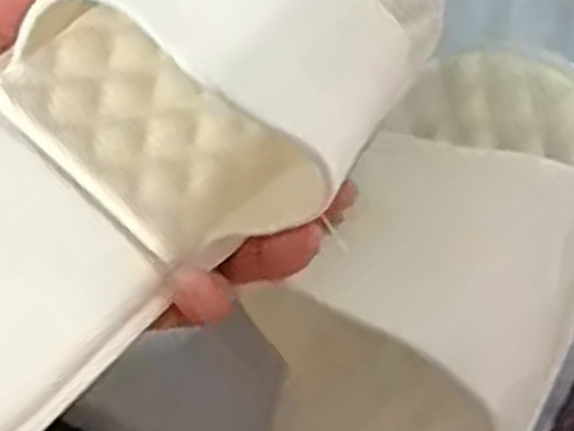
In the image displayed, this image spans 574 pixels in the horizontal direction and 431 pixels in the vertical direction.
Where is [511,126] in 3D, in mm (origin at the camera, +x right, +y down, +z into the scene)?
(75, -30, 325)

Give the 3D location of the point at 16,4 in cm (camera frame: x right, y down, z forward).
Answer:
(-7.9, -6.2, 26.6)

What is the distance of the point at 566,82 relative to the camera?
319mm

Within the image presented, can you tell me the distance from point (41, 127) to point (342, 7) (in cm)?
9.9

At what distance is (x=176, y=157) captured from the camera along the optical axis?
278 mm

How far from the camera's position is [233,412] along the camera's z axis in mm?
343

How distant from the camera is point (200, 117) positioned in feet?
0.95

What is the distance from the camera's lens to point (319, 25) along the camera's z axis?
11.02 inches

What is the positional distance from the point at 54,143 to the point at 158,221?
0.04 meters

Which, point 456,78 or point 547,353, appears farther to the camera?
point 456,78

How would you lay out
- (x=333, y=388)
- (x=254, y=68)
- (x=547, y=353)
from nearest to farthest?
(x=254, y=68), (x=547, y=353), (x=333, y=388)

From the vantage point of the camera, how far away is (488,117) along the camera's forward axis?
331 mm

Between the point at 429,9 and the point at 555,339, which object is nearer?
the point at 555,339

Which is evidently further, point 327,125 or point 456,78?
point 456,78

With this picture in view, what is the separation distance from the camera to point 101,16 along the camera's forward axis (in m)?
0.29

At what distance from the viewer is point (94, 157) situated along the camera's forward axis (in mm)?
268

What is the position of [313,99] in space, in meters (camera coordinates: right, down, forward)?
(0.007, -0.032, 0.263)

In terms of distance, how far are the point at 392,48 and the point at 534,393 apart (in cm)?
11.4

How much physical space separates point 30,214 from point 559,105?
176 millimetres

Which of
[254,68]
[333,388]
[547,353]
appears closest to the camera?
[254,68]

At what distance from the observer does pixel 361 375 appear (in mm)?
318

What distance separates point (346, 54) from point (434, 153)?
0.06m
